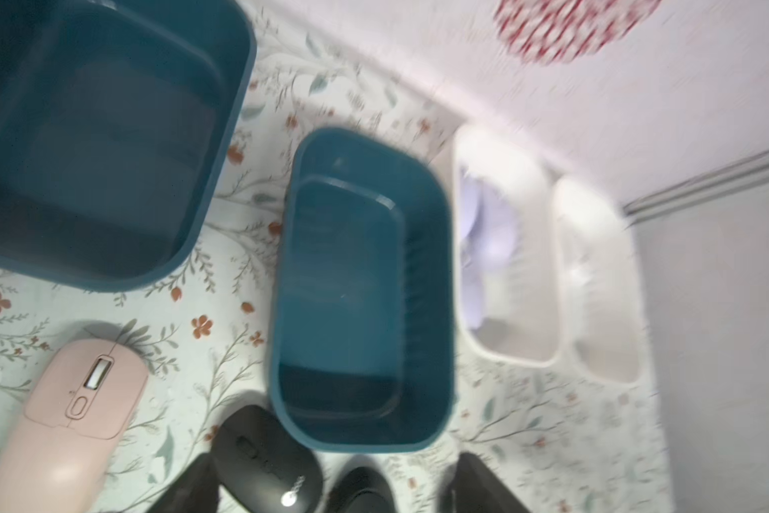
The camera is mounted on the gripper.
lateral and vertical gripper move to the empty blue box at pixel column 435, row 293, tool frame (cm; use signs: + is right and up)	9.1, -7.0
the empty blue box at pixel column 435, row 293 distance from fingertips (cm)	25.0
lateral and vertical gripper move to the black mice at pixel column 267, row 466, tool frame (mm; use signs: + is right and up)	-54, -138
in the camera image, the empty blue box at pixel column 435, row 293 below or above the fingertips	above
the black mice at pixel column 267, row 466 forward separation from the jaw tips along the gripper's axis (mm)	100
